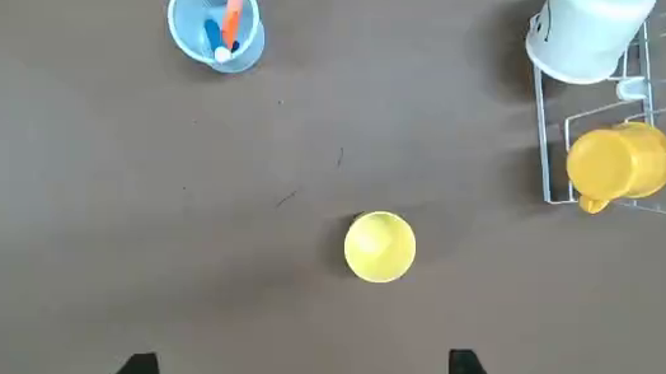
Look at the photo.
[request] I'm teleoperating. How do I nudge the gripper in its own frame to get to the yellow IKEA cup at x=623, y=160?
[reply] 10.4 inches right, 1.6 inches up and 11.3 inches forward.
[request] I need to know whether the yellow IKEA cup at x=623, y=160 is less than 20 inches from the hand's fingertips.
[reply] Yes.
